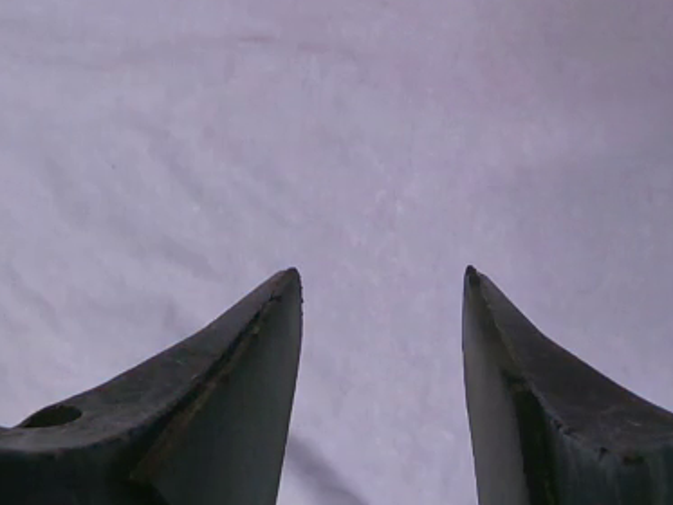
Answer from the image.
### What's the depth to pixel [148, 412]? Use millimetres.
About 80 millimetres.

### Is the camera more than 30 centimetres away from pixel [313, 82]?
No.

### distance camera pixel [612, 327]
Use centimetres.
Around 23.8 centimetres.

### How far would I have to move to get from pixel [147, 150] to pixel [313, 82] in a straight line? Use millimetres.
I'd say 70 millimetres.

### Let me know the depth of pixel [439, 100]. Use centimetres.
The camera is 22.7 centimetres from pixel [439, 100].

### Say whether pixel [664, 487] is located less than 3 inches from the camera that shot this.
Yes.

